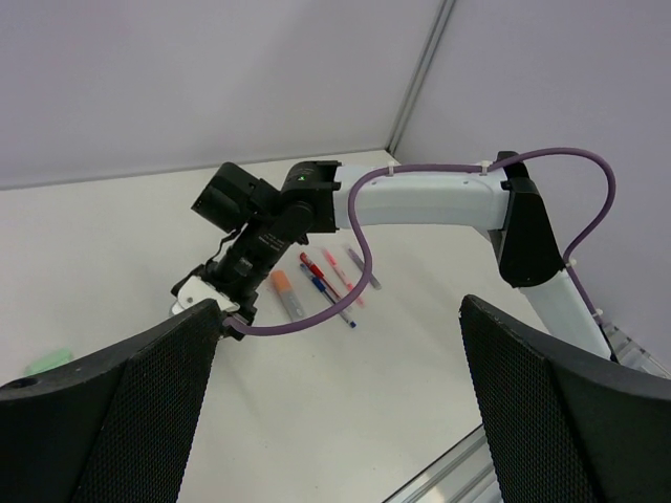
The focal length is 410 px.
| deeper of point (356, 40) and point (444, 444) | point (356, 40) |
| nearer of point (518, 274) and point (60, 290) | point (518, 274) |
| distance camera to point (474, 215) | 41.9 cm |
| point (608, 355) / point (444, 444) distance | 24.4 cm |
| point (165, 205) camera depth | 75.4 cm |
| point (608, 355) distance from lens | 52.2 cm |
